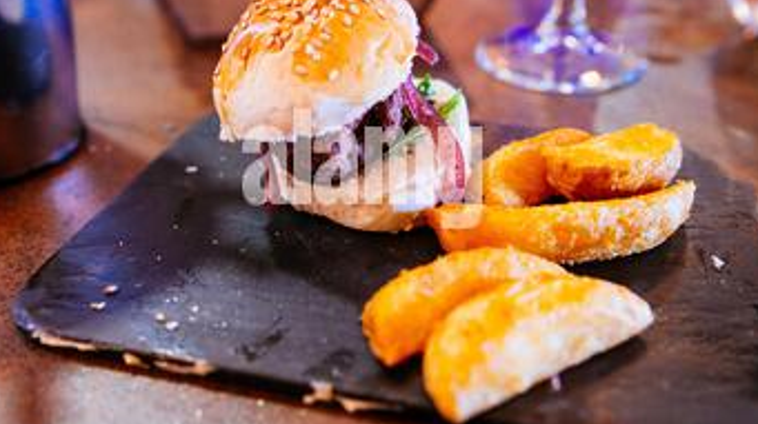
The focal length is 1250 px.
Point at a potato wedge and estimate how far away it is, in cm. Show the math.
Pixel: (567, 225)
Edge pixels: (436, 234), (687, 218)
Size in the image = √((687 - 436)² + (234 - 218)²) = 252 px
Physical size ≈ 7.4 cm
Depth = focal length · physical size / size in the image = 1250 · 7.4 / 252 = 36.7 cm
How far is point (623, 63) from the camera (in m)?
0.528
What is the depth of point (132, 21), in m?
0.590
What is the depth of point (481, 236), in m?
0.369
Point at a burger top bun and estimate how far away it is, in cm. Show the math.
Pixel: (314, 56)
Edge pixels: (218, 112), (407, 3)
Size in the image = √((407 - 218)² + (112 - 3)²) = 218 px
Physical size ≈ 6.6 cm
Depth = focal length · physical size / size in the image = 1250 · 6.6 / 218 = 37.8 cm
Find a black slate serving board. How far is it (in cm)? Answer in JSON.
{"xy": [327, 278], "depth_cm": 37.4}
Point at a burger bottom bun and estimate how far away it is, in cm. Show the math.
Pixel: (383, 180)
Edge pixels: (298, 209), (470, 138)
Size in the image = √((470 - 298)² + (209 - 138)²) = 186 px
Physical size ≈ 5.8 cm
Depth = focal length · physical size / size in the image = 1250 · 5.8 / 186 = 39.0 cm
